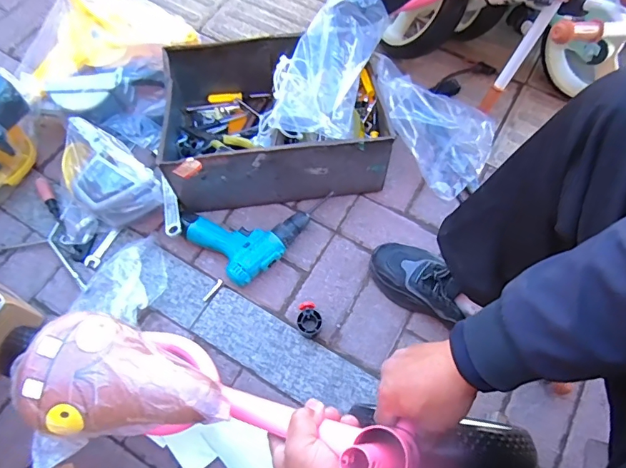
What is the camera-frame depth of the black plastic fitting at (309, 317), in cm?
77.6
